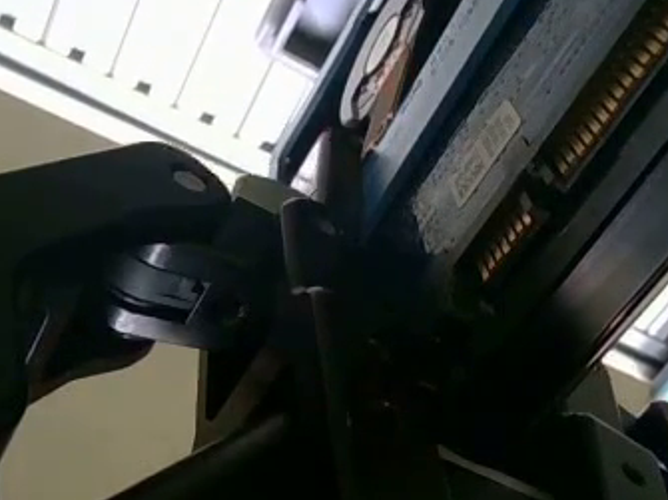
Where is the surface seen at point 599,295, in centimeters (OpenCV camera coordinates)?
(3.3, 0.6, 9.7)

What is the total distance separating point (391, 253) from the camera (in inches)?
4.99

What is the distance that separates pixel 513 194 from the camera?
0.340ft

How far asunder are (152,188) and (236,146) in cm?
38.1

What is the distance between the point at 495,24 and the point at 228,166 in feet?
1.245

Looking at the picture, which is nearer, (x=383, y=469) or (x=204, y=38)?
(x=383, y=469)

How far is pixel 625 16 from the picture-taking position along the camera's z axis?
3.65 inches

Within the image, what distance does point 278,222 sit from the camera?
0.396ft

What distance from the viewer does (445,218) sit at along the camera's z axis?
11.6cm

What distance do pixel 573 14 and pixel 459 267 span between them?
37 mm

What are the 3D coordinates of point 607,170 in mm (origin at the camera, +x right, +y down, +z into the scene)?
(33, -10, 95)

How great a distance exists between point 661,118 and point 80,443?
1171 mm

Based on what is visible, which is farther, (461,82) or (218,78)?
(218,78)

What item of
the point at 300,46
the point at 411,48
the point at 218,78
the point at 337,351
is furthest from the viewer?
the point at 218,78

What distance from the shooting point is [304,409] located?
87 mm

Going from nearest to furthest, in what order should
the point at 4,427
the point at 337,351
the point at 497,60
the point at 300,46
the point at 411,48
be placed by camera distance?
the point at 4,427 → the point at 337,351 → the point at 497,60 → the point at 411,48 → the point at 300,46

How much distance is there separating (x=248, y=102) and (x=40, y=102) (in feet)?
0.395

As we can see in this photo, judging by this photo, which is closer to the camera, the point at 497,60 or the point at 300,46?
the point at 497,60

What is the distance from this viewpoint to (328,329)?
0.308 feet

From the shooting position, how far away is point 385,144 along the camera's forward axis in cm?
14.3

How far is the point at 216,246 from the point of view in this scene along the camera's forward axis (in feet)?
0.368

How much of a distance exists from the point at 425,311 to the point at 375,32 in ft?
0.298

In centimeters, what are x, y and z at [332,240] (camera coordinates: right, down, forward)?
(0.0, -0.2, 12.0)
